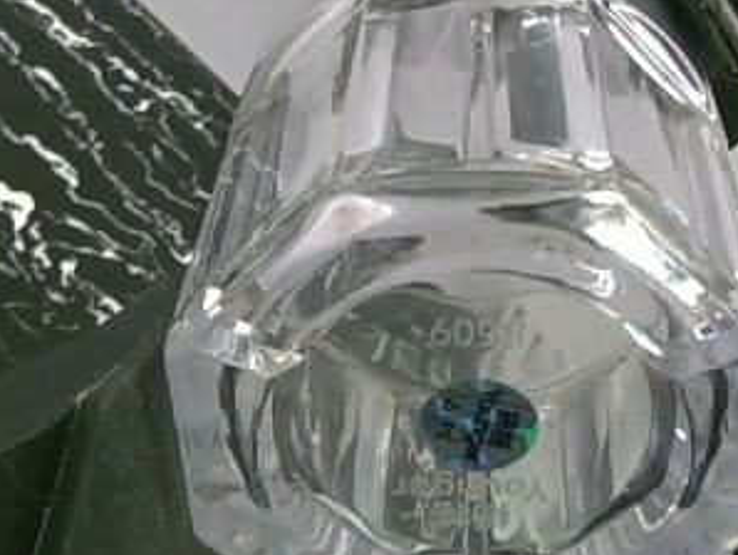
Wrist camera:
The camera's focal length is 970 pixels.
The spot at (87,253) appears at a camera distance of 71.4cm.
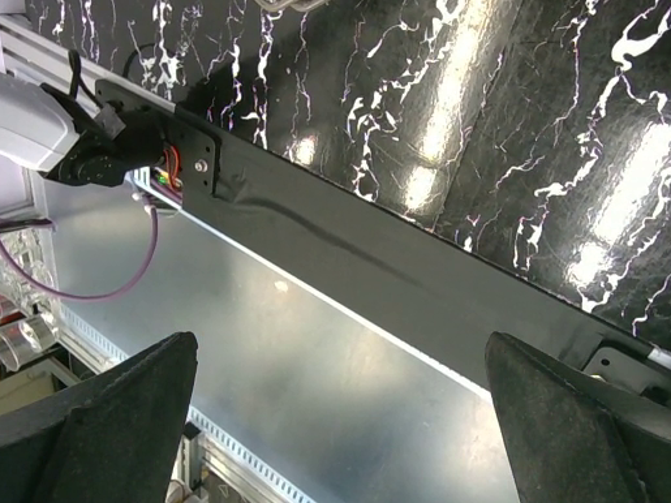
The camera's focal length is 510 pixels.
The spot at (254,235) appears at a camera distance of 57.0cm.
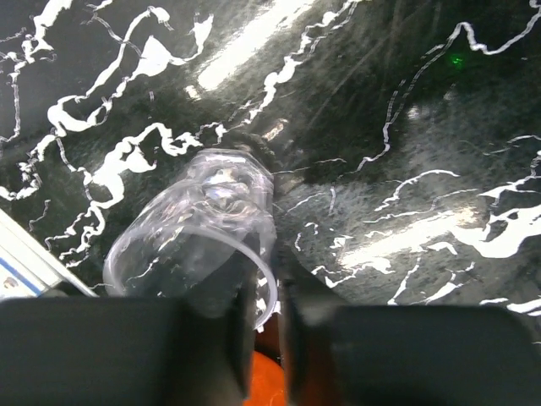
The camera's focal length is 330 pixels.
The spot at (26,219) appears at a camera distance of 25.1cm.
